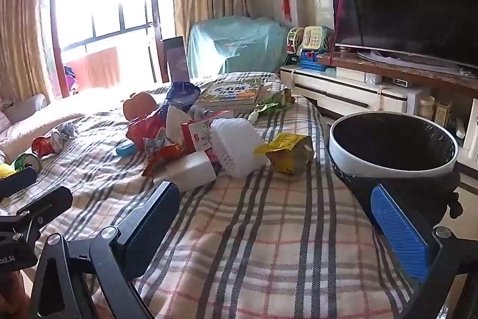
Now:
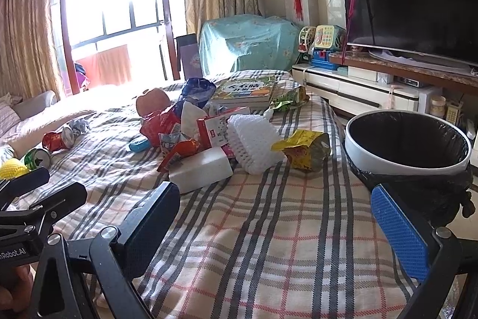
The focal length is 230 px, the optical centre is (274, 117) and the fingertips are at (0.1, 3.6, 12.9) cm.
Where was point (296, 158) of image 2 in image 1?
[279, 161]
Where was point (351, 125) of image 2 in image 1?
[335, 128]
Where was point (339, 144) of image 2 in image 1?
[323, 146]
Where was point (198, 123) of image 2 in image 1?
[182, 127]
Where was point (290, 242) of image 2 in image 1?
[272, 247]
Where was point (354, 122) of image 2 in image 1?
[338, 124]
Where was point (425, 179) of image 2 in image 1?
[411, 181]
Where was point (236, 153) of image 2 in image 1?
[219, 157]
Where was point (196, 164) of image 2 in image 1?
[180, 169]
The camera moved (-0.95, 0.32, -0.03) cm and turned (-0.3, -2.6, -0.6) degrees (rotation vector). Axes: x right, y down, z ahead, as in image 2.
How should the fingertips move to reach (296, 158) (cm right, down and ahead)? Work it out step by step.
Match in image 1: (279, 161)
Lens distortion: small
Corrected for the turn = (279, 161) rotated by (0.3, 2.6, 0.6) degrees = (289, 160)
Shift in x = 289 - 296 = -7 px, too small to triangulate
Depth by eye: about 29.4 cm
Right of the camera = (x - centre x) * depth / focal length = (296 - 274) * 29.4 / 230 = 2.8 cm
Down from the camera = (y - centre y) * depth / focal length = (158 - 117) * 29.4 / 230 = 5.2 cm
From the fingertips = (right, down, depth) - fingertips = (2.8, 5.2, 29.4) - (0.1, 3.6, 12.9) = (2.7, 1.6, 16.5) cm
Would the fingertips close on that exact spot? no
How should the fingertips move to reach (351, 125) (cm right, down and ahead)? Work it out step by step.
Match in image 1: (335, 128)
Lens distortion: small
Corrected for the turn = (335, 128) rotated by (0.3, 2.6, 0.6) degrees = (346, 128)
Shift in x = 346 - 351 = -5 px, too small to triangulate
Depth by eye: about 34.4 cm
Right of the camera: about 12.1 cm
Down from the camera: about 1.3 cm
From the fingertips = (right, down, depth) - fingertips = (12.1, 1.3, 34.4) - (0.1, 3.6, 12.9) = (12.0, -2.3, 21.5) cm
Would the fingertips close on that exact spot? no
